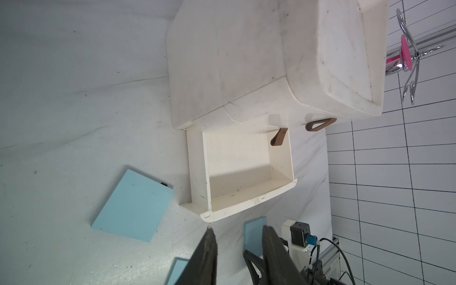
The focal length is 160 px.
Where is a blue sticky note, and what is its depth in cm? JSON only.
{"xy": [132, 213], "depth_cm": 23.1}
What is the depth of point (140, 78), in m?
0.255
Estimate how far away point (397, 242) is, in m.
0.577
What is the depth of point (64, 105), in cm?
19.7
